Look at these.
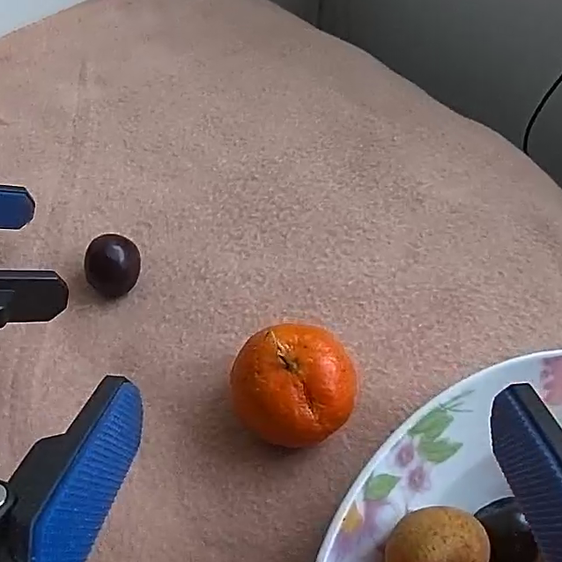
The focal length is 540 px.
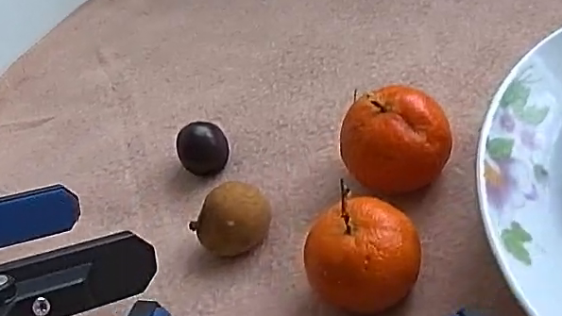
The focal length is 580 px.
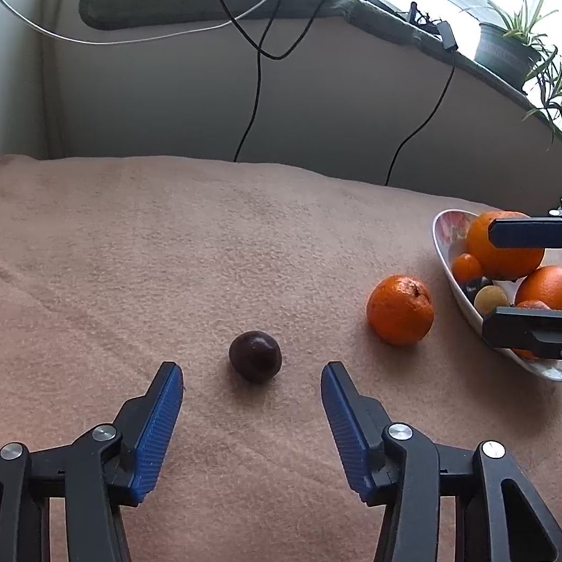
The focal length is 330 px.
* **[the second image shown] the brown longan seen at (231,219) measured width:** 2.6 cm
